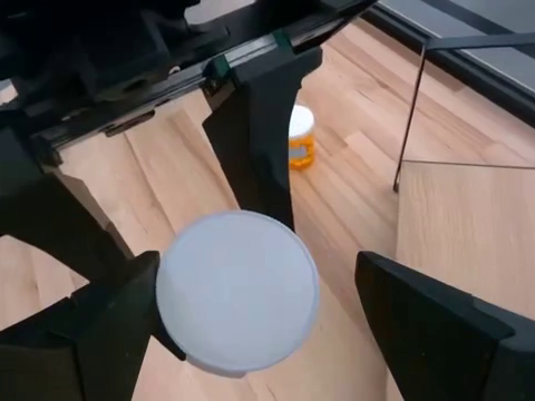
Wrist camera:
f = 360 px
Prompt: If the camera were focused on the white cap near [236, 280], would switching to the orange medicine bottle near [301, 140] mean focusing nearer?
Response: no

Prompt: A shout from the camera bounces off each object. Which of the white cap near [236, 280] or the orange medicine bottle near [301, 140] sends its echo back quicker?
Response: the white cap

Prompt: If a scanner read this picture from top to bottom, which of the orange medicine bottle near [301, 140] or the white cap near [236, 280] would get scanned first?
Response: the orange medicine bottle

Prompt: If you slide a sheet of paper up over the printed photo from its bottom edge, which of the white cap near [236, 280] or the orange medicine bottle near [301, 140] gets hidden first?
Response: the white cap

